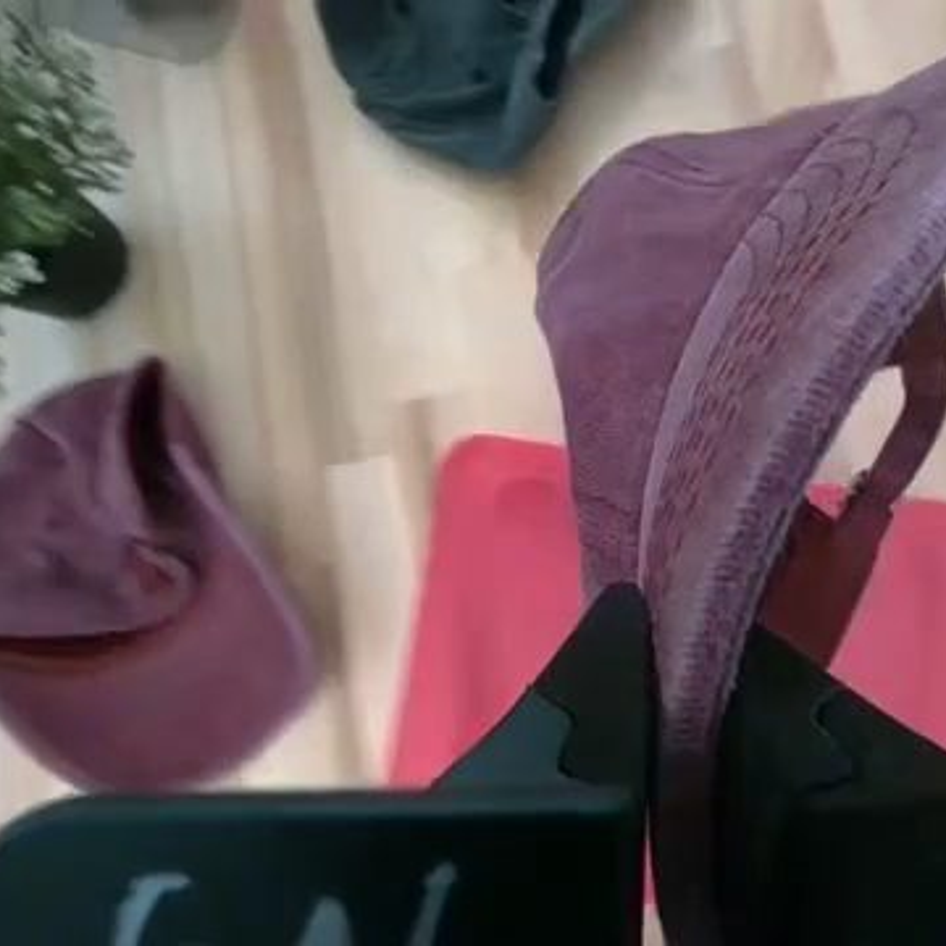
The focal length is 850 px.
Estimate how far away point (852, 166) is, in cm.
9.6
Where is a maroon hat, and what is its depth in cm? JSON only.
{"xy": [101, 605], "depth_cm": 45.1}
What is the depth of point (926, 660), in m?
0.425
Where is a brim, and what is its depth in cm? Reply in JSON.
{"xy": [148, 723], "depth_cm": 43.7}
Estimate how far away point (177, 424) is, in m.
0.429
